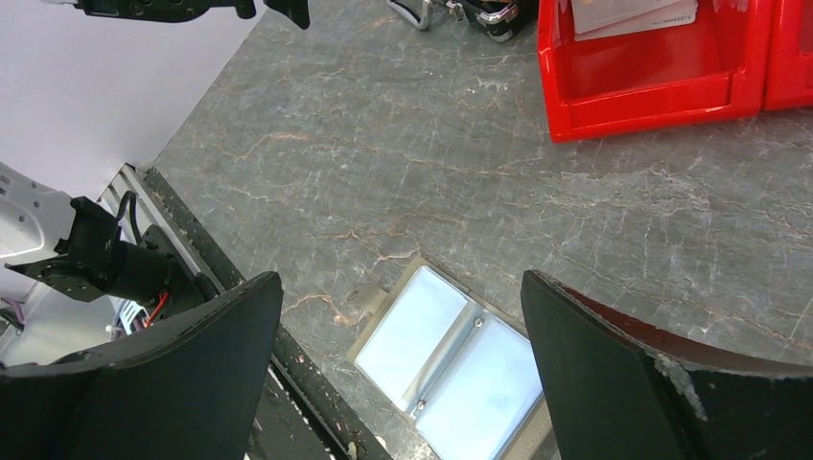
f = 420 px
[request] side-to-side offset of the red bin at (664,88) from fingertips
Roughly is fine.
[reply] right 16 cm
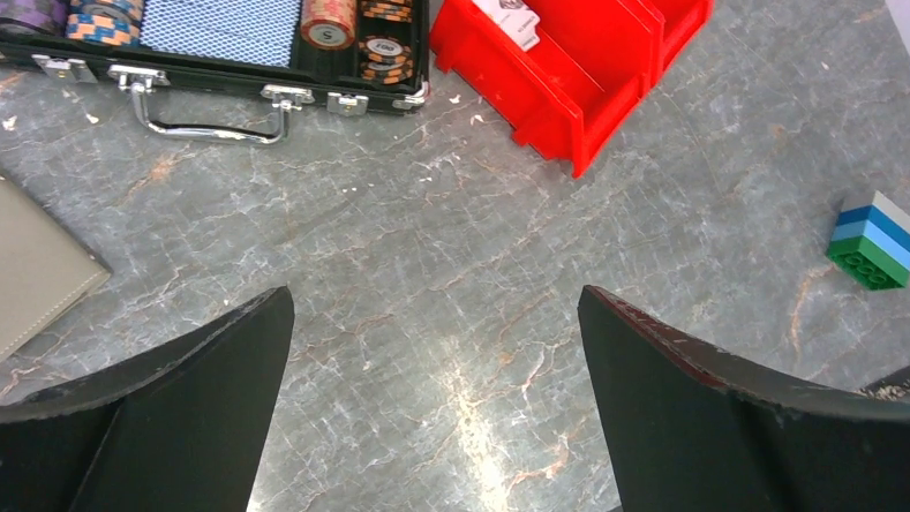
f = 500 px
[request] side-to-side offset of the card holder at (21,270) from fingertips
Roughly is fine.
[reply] left 25 cm
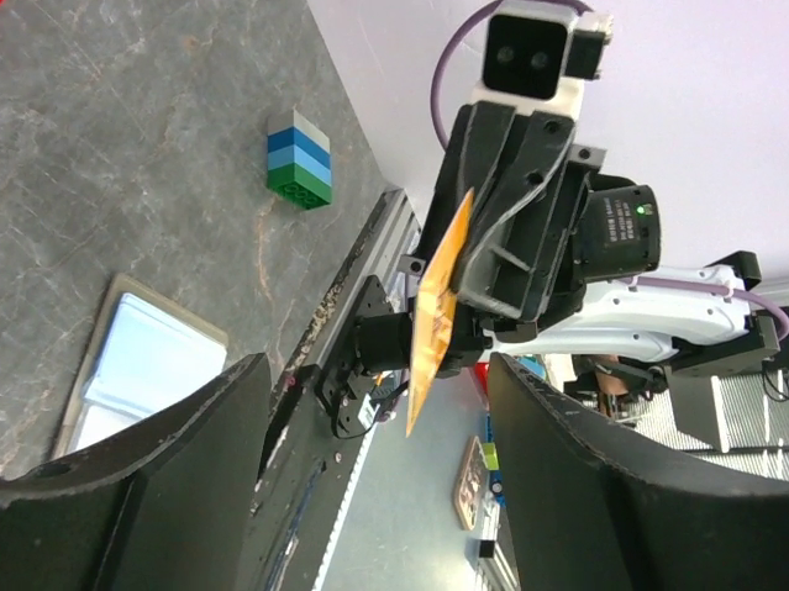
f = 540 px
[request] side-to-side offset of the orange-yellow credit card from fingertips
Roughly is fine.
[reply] right 2 cm
